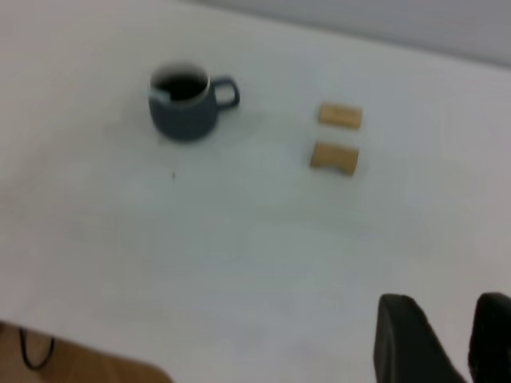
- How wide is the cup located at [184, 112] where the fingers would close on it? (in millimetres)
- 100 millimetres.
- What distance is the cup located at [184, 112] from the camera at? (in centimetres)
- 62.2 centimetres.
